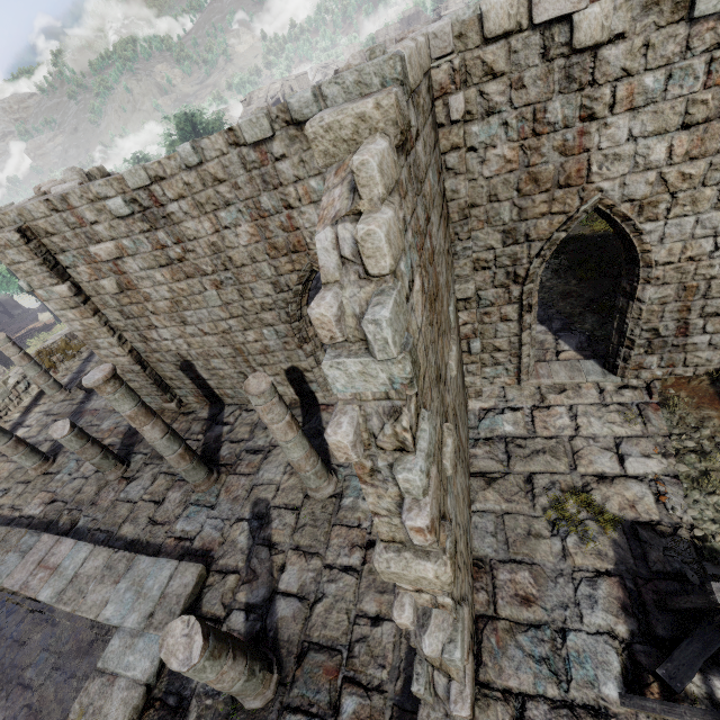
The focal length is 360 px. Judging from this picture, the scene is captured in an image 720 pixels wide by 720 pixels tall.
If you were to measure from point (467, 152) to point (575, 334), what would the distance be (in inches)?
239

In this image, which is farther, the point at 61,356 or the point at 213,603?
the point at 61,356

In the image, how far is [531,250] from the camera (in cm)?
645

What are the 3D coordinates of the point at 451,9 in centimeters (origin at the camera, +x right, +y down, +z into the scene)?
(1963, -7502, 7706)

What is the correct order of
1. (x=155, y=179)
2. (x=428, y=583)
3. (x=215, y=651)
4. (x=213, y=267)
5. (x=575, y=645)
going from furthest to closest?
(x=213, y=267) > (x=155, y=179) > (x=575, y=645) > (x=215, y=651) > (x=428, y=583)

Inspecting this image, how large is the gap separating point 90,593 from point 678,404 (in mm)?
12744

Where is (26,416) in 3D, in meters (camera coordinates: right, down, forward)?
(-14.25, 2.43, 15.38)

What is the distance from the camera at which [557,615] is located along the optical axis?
5391 millimetres

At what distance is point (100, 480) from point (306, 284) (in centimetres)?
877

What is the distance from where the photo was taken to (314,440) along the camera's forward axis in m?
9.51

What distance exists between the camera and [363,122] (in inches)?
114

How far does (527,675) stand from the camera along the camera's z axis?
5008mm

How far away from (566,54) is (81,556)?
13118 millimetres

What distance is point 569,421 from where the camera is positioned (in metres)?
7.63

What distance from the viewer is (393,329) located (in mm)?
2531

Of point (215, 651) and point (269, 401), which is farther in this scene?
point (269, 401)

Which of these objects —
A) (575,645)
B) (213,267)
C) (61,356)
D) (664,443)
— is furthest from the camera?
(61,356)

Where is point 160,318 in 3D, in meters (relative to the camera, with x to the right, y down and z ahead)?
(-5.47, -1.13, 9.87)

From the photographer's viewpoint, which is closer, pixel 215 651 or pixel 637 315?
pixel 215 651

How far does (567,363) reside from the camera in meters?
8.62

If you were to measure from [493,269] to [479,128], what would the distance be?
237 cm

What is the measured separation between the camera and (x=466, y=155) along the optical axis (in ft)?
18.8

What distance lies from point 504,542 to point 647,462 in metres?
3.04
